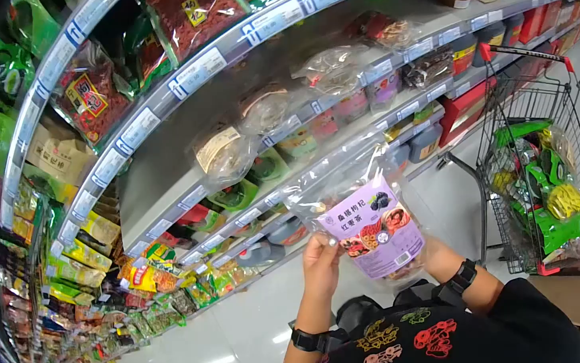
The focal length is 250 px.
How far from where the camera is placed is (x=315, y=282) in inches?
13.56

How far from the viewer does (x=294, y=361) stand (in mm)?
341

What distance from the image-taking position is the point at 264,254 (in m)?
1.179

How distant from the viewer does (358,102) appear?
69.4cm

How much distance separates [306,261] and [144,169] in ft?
2.320

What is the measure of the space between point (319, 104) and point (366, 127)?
0.275 meters

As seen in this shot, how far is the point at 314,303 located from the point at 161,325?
195.6cm

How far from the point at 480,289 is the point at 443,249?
4.13 inches

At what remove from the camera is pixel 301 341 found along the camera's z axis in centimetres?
34.7

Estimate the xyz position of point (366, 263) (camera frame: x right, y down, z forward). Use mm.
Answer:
(107, 119, 328)

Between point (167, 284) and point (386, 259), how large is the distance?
110.7 centimetres

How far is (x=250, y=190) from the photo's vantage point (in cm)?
75.3

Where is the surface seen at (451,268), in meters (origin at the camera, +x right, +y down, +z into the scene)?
(0.266, 0.150, 0.330)

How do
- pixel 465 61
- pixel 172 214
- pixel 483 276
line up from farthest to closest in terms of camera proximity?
pixel 465 61 → pixel 172 214 → pixel 483 276

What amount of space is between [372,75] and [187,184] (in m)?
0.502

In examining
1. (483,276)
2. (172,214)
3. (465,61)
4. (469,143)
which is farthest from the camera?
(469,143)

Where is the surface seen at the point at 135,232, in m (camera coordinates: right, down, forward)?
(-0.473, 0.146, 0.624)

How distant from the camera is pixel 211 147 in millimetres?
499

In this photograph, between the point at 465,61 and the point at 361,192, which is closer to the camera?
the point at 361,192

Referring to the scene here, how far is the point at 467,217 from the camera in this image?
3.861 ft

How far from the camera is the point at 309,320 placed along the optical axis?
13.69 inches

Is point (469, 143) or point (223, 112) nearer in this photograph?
point (223, 112)

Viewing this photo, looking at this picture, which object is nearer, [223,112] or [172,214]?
[172,214]
